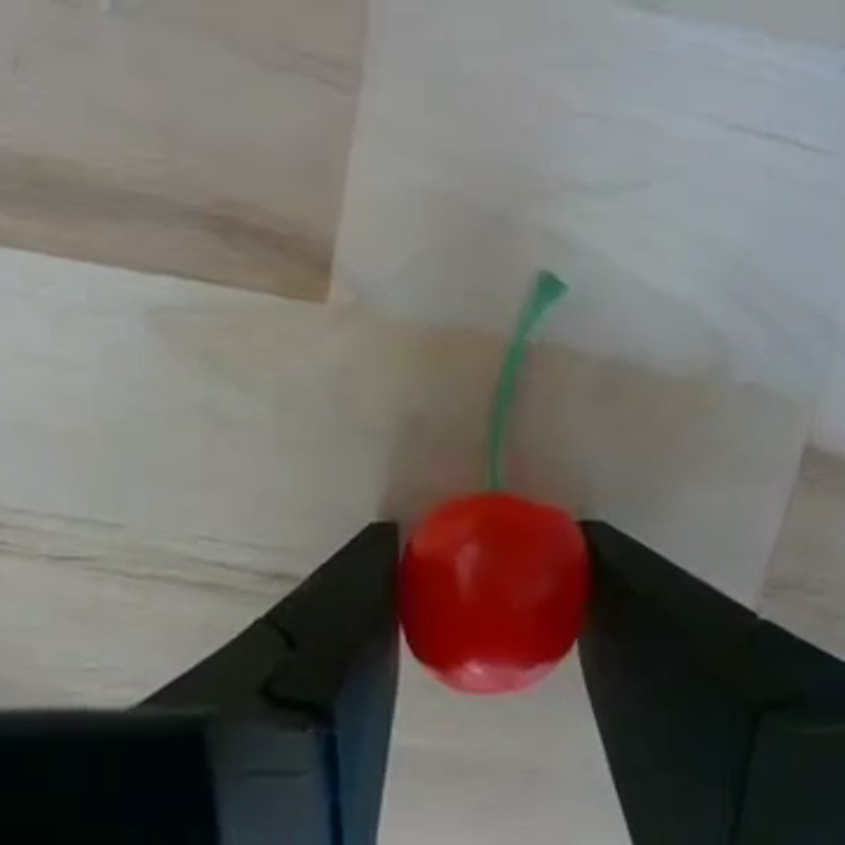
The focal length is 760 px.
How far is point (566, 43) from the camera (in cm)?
9.7
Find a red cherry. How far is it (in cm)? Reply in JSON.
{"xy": [496, 578], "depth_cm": 9.0}
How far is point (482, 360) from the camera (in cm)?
10.4
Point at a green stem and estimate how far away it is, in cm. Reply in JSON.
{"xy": [548, 292], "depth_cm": 10.2}
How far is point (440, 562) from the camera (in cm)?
9.2
